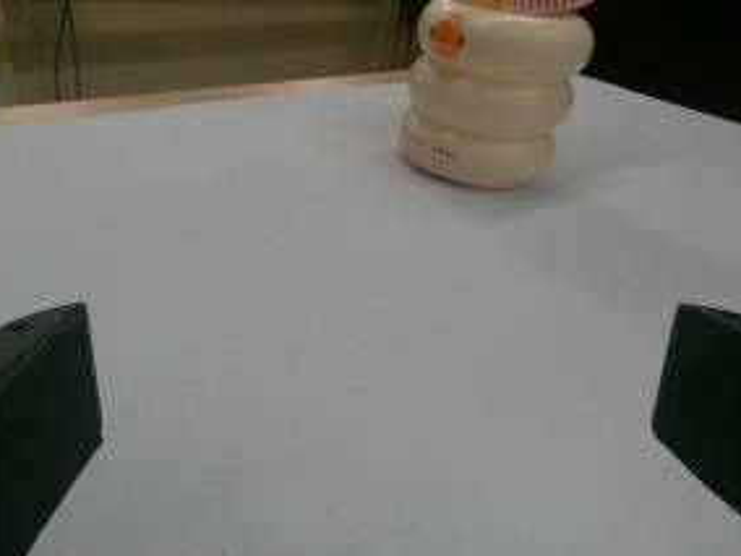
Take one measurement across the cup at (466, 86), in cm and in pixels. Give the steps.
True span ≈ 9.8 cm
Opposite edges: (408, 75), (570, 106)
Apparent span = sqrt((570 - 408)^2 + (106 - 75)^2) = 165 px
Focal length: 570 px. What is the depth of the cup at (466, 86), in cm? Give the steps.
Depth = focal length * true span / apparent span = 570 * 9.8 / 165 = 33.9 cm
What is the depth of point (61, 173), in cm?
32.1
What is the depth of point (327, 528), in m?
0.158
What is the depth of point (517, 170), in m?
0.348
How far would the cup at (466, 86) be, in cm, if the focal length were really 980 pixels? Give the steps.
Depth = focal length * true span / apparent span = 980 * 9.8 / 165 = 58.2 cm
